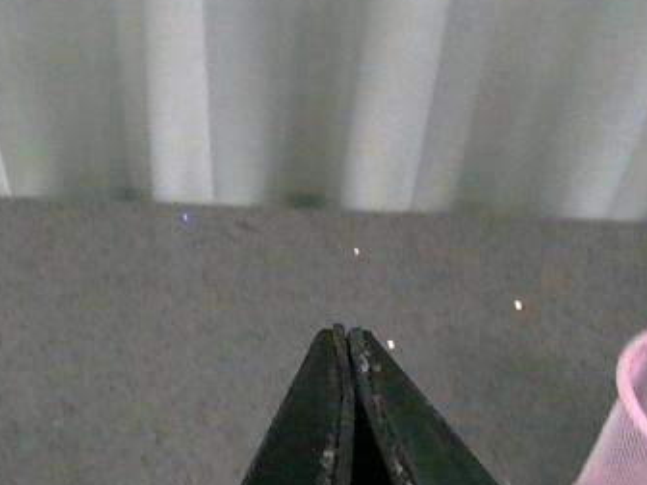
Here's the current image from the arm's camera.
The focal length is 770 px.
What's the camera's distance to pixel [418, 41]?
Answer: Approx. 49.1 centimeters
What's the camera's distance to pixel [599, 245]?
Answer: Approx. 57.6 centimeters
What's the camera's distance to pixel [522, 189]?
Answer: Approx. 62.8 centimeters
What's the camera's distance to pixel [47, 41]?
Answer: Approx. 50.2 centimeters
